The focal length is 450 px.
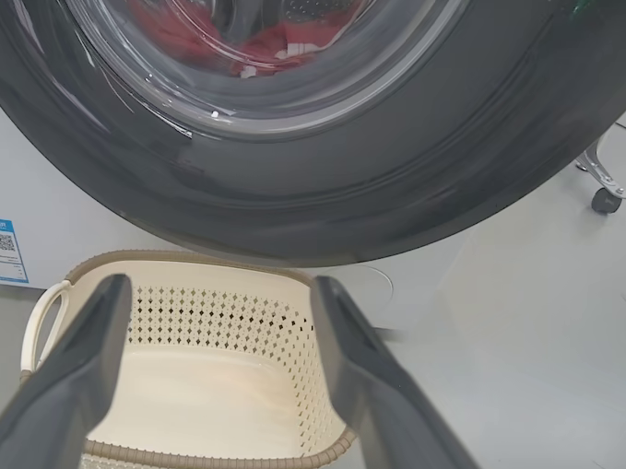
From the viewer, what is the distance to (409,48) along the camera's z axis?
35.4 cm

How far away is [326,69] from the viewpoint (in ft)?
1.240

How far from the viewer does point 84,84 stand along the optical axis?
32.2 cm

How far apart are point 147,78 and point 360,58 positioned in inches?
6.75

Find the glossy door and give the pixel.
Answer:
(467, 123)

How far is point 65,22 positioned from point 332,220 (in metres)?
0.250

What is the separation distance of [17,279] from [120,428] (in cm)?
21.4

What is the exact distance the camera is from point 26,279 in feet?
1.555

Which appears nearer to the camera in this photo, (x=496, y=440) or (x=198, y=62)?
(x=198, y=62)

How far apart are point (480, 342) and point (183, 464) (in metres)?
0.532

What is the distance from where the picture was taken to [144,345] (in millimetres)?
501

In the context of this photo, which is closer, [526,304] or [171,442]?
[171,442]

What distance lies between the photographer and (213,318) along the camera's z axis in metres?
0.505

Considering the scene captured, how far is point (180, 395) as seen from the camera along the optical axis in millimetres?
476

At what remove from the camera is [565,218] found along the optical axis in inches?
40.41

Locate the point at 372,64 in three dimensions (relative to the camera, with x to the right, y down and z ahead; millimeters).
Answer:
(46, -132, 367)

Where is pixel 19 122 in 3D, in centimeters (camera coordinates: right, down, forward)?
(-22.0, -8.6, 30.9)

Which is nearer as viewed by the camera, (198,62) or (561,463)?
(198,62)
